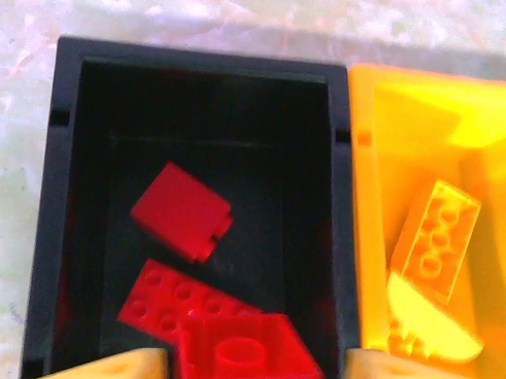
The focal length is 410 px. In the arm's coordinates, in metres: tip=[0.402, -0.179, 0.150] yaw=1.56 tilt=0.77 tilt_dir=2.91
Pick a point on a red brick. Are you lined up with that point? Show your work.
Red brick: at (247, 376)
Spot straight below the gripper: (252, 342)
Error right in the picture ~ -0.002 m
Error up in the picture ~ -0.007 m
Picture right, in the arm's axes = (cos(yaw), sin(yaw)) = (cos(1.56), sin(1.56)) = (0.011, 1.000)
Picture up, in the arm's axes = (-sin(yaw), cos(yaw)) = (-1.000, 0.011)
Move = error right * picture right + error up * picture up = -0.002 * (0.011, 1.000) + (-0.007) * (-1.000, 0.011) = (0.007, -0.002) m
New position = tip + move = (0.402, -0.179) + (0.007, -0.002) = (0.409, -0.181) m
Length of the move = sqrt(0.007**2 + (-0.002)**2) = 0.007 m
Lined up (within 0.02 m)? 0.007 < 0.02, so yes
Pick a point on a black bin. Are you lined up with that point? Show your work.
Black bin: at (42, 228)
Spot straight below the gripper: (252, 342)
Error right in the picture ~ -0.066 m
Error up in the picture ~ 0.035 m
Picture right, in the arm's axes = (cos(yaw), sin(yaw)) = (cos(1.56), sin(1.56)) = (0.011, 1.000)
Picture up, in the arm's axes = (-sin(yaw), cos(yaw)) = (-1.000, 0.011)
Move = error right * picture right + error up * picture up = -0.066 * (0.011, 1.000) + 0.035 * (-1.000, 0.011) = (-0.036, -0.066) m
New position = tip + move = (0.402, -0.179) + (-0.036, -0.066) = (0.366, -0.245) m
Length of the move = sqrt((-0.036)**2 + (-0.066)**2) = 0.075 m
Lined up (within 0.02 m)? 0.075 >= 0.02, so no
